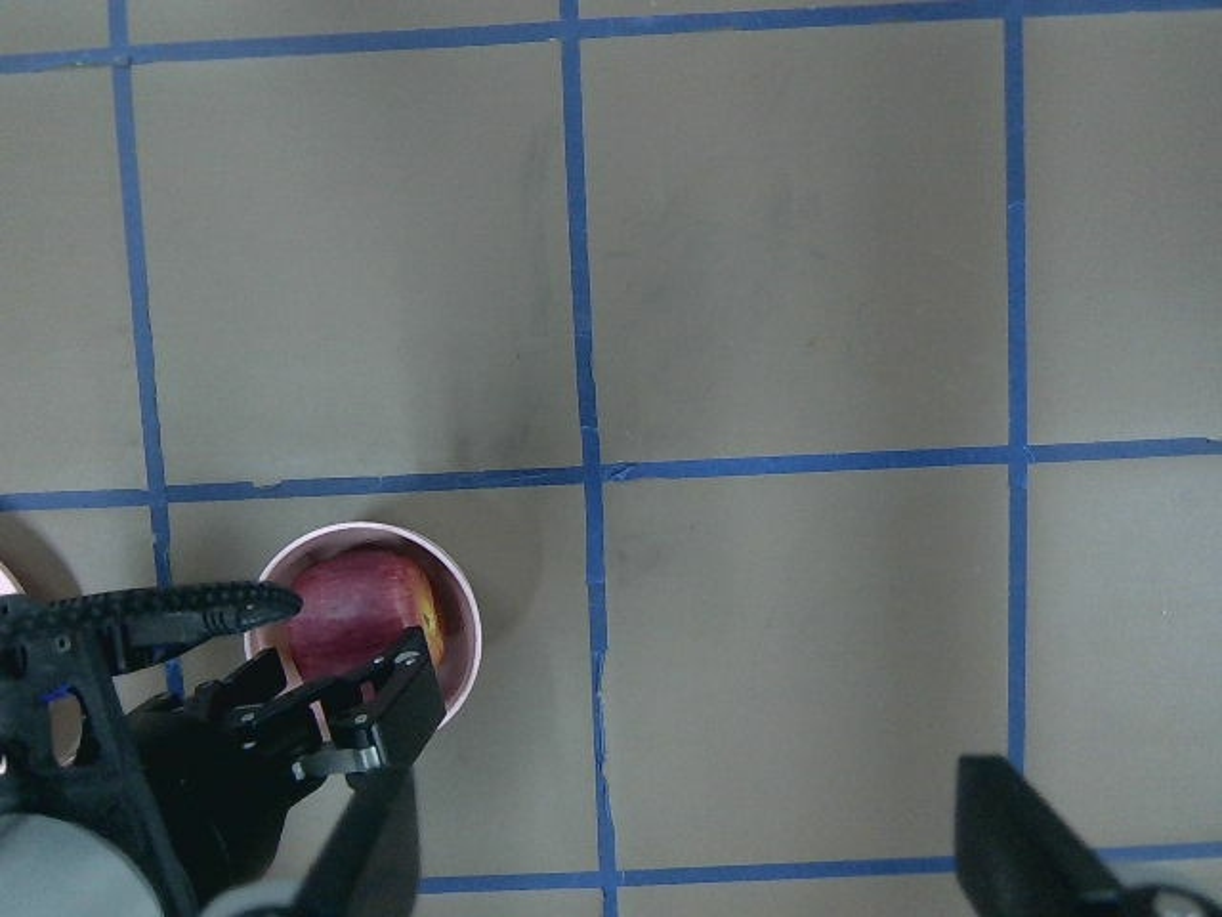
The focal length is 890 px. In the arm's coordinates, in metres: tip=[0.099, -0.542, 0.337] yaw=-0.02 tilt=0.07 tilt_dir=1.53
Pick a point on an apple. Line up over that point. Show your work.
Apple: at (367, 593)
Spot straight below the gripper: (641, 543)
Offset right in the image ~ -0.136 m
Offset up in the image ~ -0.014 m
Image right, in the arm's axes = (cos(yaw), sin(yaw)) = (cos(-0.02), sin(-0.02)) = (1.000, -0.020)
Image up, in the arm's axes = (-sin(yaw), cos(yaw)) = (0.020, 1.000)
Move = offset right * image right + offset up * image up = -0.136 * (1.000, -0.020) + (-0.014) * (0.020, 1.000) = (-0.136, -0.011) m
New position = tip + move = (0.099, -0.542) + (-0.136, -0.011) = (-0.037, -0.553) m
Distance to move = sqrt((-0.136)**2 + (-0.011)**2) = 0.136 m
Lined up before moving (within 0.02 m)? 0.136 >= 0.02, so no
